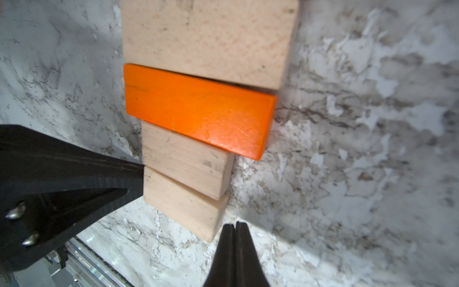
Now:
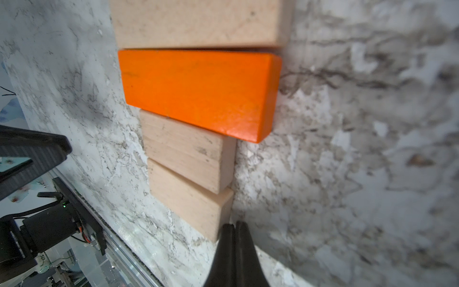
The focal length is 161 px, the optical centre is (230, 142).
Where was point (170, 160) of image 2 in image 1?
[172, 169]
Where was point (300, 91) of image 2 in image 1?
[290, 121]
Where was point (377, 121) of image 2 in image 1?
[341, 148]
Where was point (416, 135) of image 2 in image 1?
[364, 160]
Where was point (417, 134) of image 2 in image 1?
[364, 159]
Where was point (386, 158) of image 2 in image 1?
[345, 174]
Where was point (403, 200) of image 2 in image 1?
[354, 203]
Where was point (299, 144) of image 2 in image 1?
[287, 161]
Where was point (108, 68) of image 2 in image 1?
[100, 73]
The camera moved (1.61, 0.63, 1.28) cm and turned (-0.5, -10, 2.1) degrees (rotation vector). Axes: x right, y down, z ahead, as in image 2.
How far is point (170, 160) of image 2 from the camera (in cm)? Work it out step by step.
Match in image 1: (172, 169)
Lens distortion: small
Without the rotation = (172, 169) rotated by (0.5, 10, -2.1) degrees = (203, 168)
Shift in x = 203 - 170 = 33 px
Pixels from centre = 203 - 230 = -27 px
Depth = (focal length * move right - pixels from centre * move ahead) / shift = (161 * 1.61 - (-27) * 1.28) / 33 = (259.21 - (-34.56)) / 33 = 293.77 / 33 = 8.9 cm
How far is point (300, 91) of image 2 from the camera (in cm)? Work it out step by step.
Match in image 1: (290, 121)
Lens distortion: small
Without the rotation = (290, 121) rotated by (0.5, 10, -2.1) degrees = (324, 115)
Shift in x = 324 - 300 = 24 px
Pixels from centre = 324 - 230 = 94 px
Depth = (focal length * move right - pixels from centre * move ahead) / shift = (161 * 1.61 - 94 * 1.28) / 24 = (259.21 - 120.32) / 24 = 138.89 / 24 = 5.8 cm
